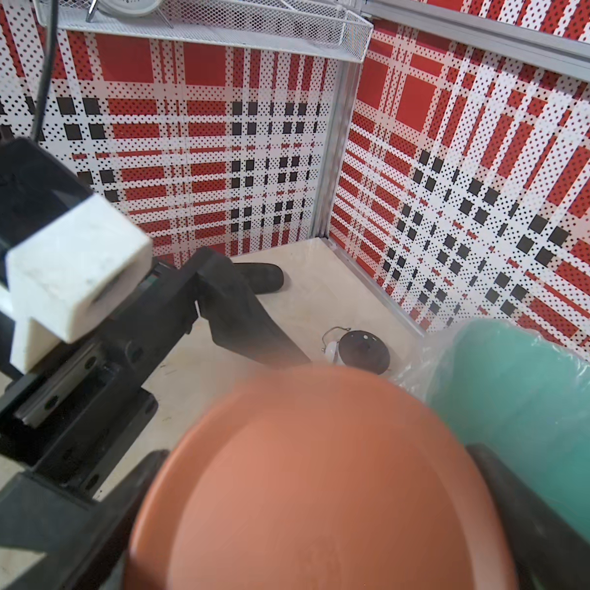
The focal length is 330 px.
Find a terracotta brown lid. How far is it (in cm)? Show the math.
Location: (318, 486)
Endpoints: (156, 477), (481, 477)
Apparent span = 481 - 156 = 325 px
Real span ~ 7.6 cm
Depth = focal length * real span / apparent span = 330 * 7.6 / 325 = 7.7 cm
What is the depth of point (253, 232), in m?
0.80
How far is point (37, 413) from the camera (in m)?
0.13
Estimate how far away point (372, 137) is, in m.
0.68
